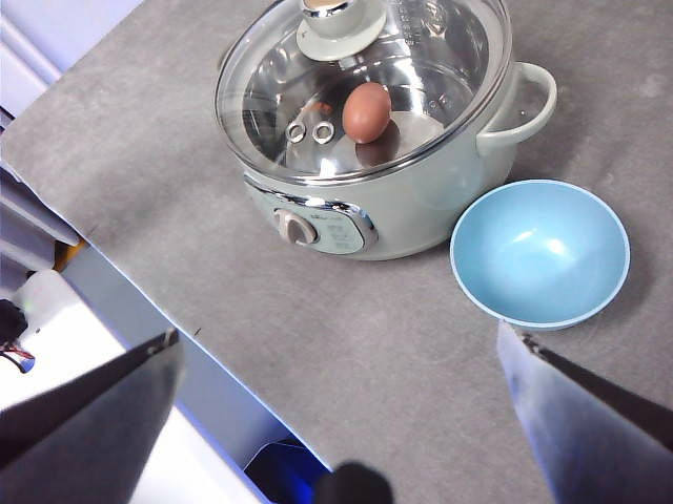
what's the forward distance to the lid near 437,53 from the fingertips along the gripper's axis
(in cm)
~35.0 cm
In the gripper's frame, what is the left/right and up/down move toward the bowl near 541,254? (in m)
0.159 m to the right; 0.070 m down
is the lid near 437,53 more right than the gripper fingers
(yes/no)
yes
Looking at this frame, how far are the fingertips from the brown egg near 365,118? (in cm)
~31.6 cm
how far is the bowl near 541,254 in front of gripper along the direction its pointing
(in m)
~0.241 m
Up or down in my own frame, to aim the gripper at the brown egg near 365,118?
up
